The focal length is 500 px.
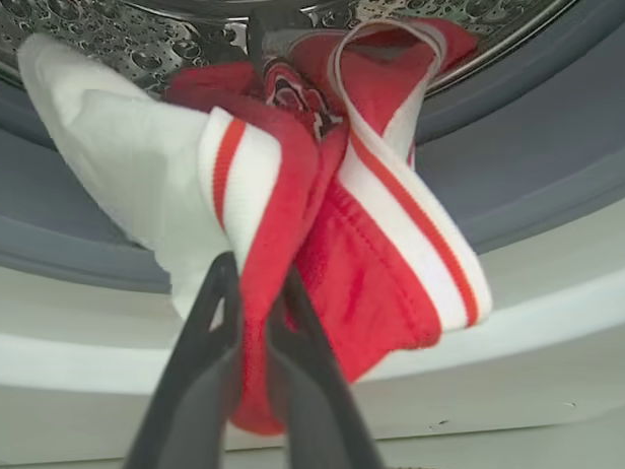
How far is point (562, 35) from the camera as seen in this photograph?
15.7cm

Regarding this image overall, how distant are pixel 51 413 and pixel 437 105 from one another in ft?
0.828

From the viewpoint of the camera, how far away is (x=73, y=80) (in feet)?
0.447

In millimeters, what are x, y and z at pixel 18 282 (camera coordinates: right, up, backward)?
(-111, -19, -177)

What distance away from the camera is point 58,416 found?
0.874ft

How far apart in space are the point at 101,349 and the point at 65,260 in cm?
7.7

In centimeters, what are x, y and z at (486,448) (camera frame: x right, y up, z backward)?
(15.6, -19.5, -46.6)

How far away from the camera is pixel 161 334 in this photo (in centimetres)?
23.4

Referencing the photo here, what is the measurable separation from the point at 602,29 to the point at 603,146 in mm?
37

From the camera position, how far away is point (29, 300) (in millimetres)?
190

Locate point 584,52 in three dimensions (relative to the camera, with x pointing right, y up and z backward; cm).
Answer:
(8.0, 5.4, -15.2)

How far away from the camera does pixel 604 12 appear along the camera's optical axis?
0.148 metres

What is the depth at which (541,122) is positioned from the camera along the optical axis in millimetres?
160

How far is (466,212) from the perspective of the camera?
185 millimetres

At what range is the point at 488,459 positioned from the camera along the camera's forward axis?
0.461 m
